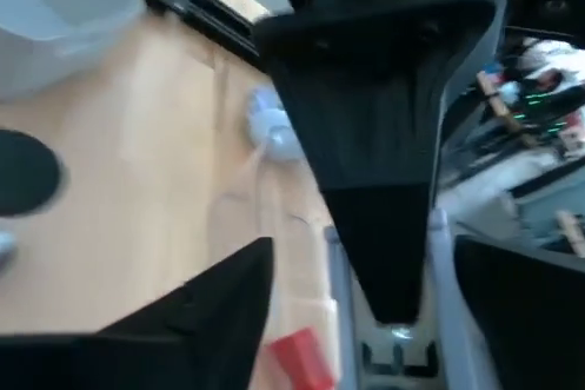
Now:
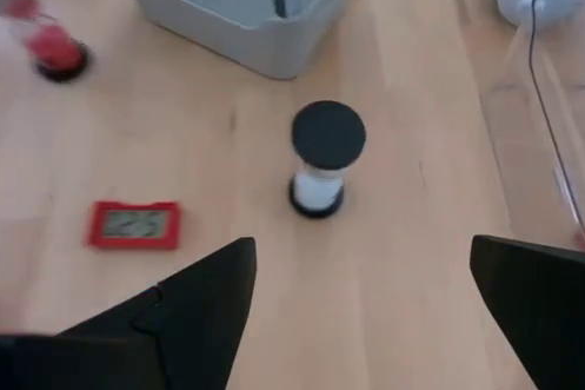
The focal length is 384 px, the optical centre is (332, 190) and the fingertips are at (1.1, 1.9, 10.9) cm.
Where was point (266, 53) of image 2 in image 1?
out of view
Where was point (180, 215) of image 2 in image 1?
out of view
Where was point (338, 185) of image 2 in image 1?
[6, 243]
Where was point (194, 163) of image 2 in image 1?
out of view
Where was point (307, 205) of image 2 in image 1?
out of view
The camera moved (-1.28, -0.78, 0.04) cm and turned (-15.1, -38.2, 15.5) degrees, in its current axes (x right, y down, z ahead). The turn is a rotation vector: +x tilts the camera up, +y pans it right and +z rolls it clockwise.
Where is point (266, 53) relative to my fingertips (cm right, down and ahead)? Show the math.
In image 1: out of view, so can't triangulate
Estimated depth ≈ 32.9 cm
Right of the camera = (x − centre x) × depth ÷ focal length = (266 − 332) × 32.9 ÷ 384 = -5.7 cm
Down from the camera = (y − centre y) × depth ÷ focal length = (53 − 190) × 32.9 ÷ 384 = -11.7 cm
Offset = (right, down, depth) − fingertips = (-5.7, -11.7, 32.9) − (1.1, 1.9, 10.9) = (-6.8, -13.6, 22.0) cm
Between the fingers? no
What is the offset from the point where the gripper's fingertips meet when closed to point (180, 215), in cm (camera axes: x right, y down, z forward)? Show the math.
In image 1: out of view, so can't triangulate
Estimated depth ≈ 30.0 cm
Right of the camera = (x − centre x) × depth ÷ focal length = (180 − 332) × 30.0 ÷ 384 = -11.9 cm
Down from the camera = (y − centre y) × depth ÷ focal length = (215 − 190) × 30.0 ÷ 384 = 2.0 cm
Offset = (right, down, depth) − fingertips = (-11.9, 2.0, 30.0) − (1.1, 1.9, 10.9) = (-13.0, 0.1, 19.1) cm
Between the fingers? no
